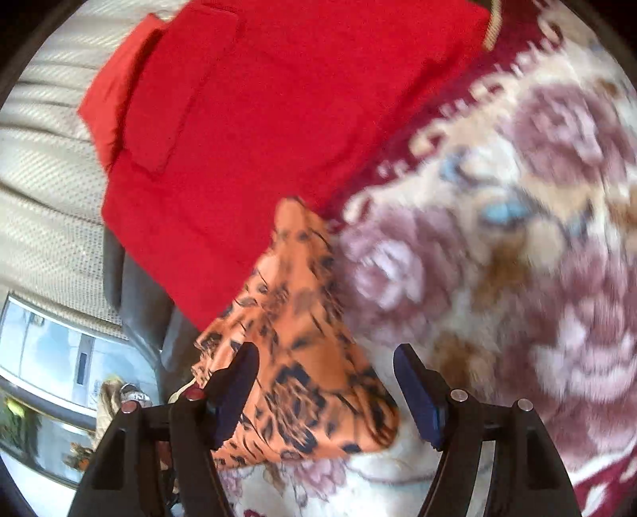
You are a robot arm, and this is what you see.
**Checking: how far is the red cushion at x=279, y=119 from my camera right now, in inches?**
Approximately 12.2 in

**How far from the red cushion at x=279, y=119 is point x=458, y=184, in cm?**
Approximately 28.1 cm

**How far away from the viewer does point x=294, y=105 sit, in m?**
Approximately 0.293 m

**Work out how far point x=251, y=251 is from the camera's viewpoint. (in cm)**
Approximately 44.0 cm

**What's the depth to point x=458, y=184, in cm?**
Approximately 16.5 cm

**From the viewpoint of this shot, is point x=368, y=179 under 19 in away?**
Yes

